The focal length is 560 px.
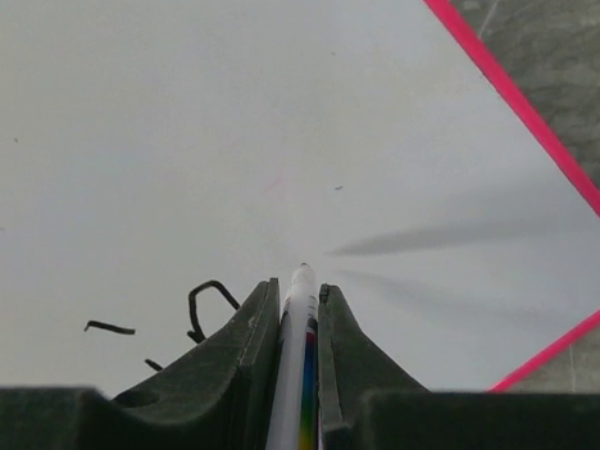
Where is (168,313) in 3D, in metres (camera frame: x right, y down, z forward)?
(-0.053, 0.036, 0.225)

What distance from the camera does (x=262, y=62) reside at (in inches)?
7.21

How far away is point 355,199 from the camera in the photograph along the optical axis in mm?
204

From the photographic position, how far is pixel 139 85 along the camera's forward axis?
0.612 feet

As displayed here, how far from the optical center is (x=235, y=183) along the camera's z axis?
0.20 metres

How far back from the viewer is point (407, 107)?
189mm

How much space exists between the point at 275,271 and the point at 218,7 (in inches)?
3.83

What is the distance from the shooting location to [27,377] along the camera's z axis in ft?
0.79

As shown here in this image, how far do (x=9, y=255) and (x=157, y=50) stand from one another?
0.323 ft

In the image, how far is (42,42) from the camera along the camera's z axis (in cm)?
18.1

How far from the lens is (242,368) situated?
89mm

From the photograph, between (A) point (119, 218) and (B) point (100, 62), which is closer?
(B) point (100, 62)

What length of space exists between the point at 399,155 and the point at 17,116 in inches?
5.18

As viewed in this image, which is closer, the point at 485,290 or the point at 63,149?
the point at 63,149

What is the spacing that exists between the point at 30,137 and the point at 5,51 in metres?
0.03

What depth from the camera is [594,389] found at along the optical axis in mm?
245

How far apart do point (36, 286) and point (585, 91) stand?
0.26m

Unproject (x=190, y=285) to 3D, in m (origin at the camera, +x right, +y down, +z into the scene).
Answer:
(-0.043, 0.024, 0.220)

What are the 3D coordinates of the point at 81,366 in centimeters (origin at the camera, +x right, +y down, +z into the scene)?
(-9.2, 5.9, 23.7)

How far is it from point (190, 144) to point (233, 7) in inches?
1.89

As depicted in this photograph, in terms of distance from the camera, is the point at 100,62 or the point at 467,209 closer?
the point at 100,62
